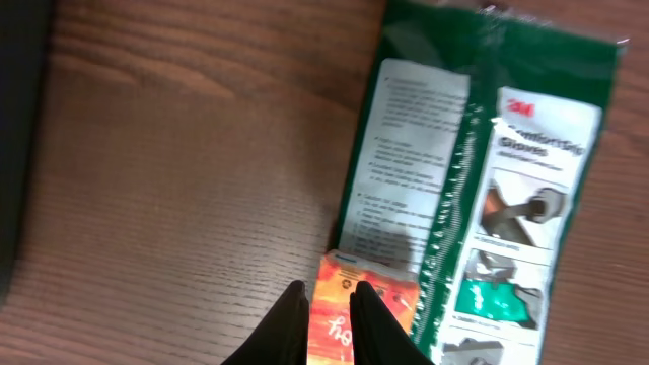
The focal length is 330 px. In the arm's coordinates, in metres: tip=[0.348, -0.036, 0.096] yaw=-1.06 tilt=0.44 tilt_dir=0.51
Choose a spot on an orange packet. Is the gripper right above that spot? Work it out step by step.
Orange packet: pixel (346, 269)
Spot straight below the gripper: (323, 236)
Error right in the picture ≈ 0.012 m
Error up in the picture ≈ -0.011 m
Picture right, in the arm's axes = (cos(yaw), sin(yaw)) = (cos(-1.06), sin(-1.06)) = (0.489, -0.872)
Picture up, in the arm's axes = (-sin(yaw), cos(yaw)) = (0.872, 0.489)
Move = error right × picture right + error up × picture up = 0.012 × (0.489, -0.872) + (-0.011) × (0.872, 0.489) = (-0.004, -0.016) m
Target = tip + move = (0.348, -0.036) + (-0.004, -0.016) = (0.344, -0.052) m
Length of the move = √((-0.004)² + (-0.016)²) = 0.016 m
Lined up (within 0.02 m)? 0.016 < 0.02, so yes
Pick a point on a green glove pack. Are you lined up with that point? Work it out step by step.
Green glove pack: pixel (481, 126)
Spot straight below the gripper: (323, 236)
Error right in the picture ≈ 0.089 m
Error up in the picture ≈ 0.066 m
Picture right, in the arm's axes = (cos(yaw), sin(yaw)) = (cos(-1.06), sin(-1.06)) = (0.489, -0.872)
Picture up, in the arm's axes = (-sin(yaw), cos(yaw)) = (0.872, 0.489)
Move = error right × picture right + error up × picture up = 0.089 × (0.489, -0.872) + 0.066 × (0.872, 0.489) = (0.101, -0.045) m
Target = tip + move = (0.348, -0.036) + (0.101, -0.045) = (0.449, -0.081) m
Length of the move = √(0.101² + (-0.045)²) = 0.111 m
Lined up (within 0.02 m)? 0.111 ≥ 0.02, so no
